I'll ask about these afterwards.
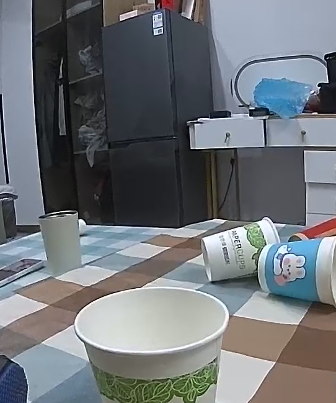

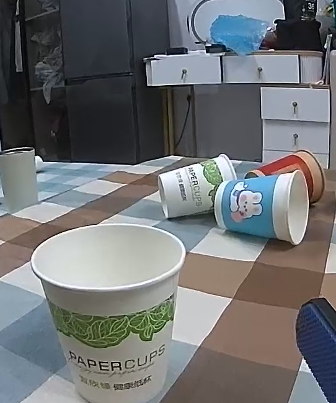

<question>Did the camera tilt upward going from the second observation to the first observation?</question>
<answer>yes</answer>
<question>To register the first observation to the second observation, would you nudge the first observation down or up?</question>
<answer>up</answer>
